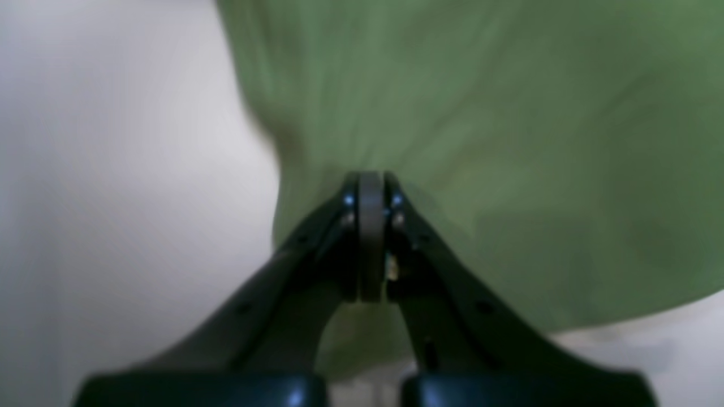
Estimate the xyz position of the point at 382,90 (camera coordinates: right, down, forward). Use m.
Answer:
(0.006, -0.052, 0.138)

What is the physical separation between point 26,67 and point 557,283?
268 mm

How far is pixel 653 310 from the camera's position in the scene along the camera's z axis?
12.2cm

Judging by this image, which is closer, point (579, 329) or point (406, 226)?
point (406, 226)

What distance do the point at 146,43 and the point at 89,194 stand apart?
0.075 meters

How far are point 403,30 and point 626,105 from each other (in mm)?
99

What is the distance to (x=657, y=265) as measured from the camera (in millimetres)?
123

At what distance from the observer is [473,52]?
13.4 cm

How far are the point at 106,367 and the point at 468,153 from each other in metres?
0.196

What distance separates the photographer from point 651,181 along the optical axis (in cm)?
12.4

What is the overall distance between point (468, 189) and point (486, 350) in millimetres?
90

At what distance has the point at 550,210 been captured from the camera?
128mm

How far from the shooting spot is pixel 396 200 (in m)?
0.102

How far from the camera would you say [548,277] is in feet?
0.420

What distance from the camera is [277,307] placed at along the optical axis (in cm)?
6.3

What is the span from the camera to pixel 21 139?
147mm

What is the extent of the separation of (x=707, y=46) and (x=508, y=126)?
8.3 centimetres

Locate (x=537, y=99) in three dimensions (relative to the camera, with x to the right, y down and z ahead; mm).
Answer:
(73, -46, 132)

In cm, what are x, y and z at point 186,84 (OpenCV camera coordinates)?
(-8.2, -5.6, 13.9)

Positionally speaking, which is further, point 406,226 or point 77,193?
point 77,193

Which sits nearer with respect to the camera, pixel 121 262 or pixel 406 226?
pixel 406 226
